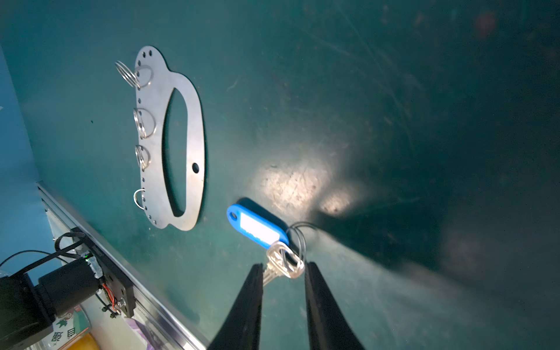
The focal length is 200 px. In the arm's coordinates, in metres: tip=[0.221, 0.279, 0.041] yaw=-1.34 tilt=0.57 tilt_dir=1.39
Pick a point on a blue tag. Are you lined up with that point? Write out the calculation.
Blue tag: at (246, 221)
Where the gripper would land: (303, 238)
Gap right in the picture ≈ -0.041 m
Gap up in the picture ≈ 0.001 m
Picture right, in the arm's axes = (cos(yaw), sin(yaw)) = (cos(-1.34), sin(-1.34)) = (0.229, -0.973)
Picture up, in the arm's axes = (-sin(yaw), cos(yaw)) = (0.973, 0.229)
Move = gap right × picture right + gap up × picture up = -0.041 × (0.229, -0.973) + 0.001 × (0.973, 0.229) = (-0.008, 0.040) m
New position = tip + move = (0.221, 0.279) + (-0.008, 0.040) = (0.213, 0.319) m
Distance to move = √((-0.008)² + 0.040²) = 0.041 m
Lined up (within 0.02 m)? 0.041 ≥ 0.02, so no
